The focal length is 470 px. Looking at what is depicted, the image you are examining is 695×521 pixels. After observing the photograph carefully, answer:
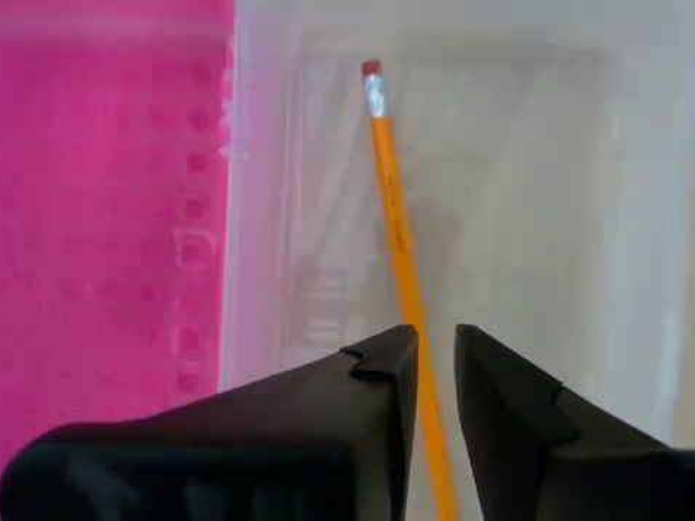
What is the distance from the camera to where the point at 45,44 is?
193 mm

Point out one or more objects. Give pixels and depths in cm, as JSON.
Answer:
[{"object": "orange pencil", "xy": [394, 188], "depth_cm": 17.3}]

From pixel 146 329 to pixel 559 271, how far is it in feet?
0.531

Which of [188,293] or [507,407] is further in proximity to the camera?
[188,293]

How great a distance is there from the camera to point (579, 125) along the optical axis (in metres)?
0.163

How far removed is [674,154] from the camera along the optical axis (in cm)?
15.9

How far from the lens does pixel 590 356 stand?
0.166 meters

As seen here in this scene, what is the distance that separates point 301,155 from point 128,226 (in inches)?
3.01

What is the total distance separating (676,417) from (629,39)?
13.8cm

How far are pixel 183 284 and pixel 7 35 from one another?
0.119 meters

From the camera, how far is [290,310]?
0.181m

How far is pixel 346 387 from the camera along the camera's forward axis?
2.72 inches

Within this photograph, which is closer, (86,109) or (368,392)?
(368,392)

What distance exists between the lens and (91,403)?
0.198m

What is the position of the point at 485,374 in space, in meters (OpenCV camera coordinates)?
(0.024, 0.019, 0.078)

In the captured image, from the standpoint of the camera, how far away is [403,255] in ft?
0.572

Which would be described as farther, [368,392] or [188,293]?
[188,293]

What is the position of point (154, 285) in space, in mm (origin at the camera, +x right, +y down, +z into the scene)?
(-77, 10, 192)
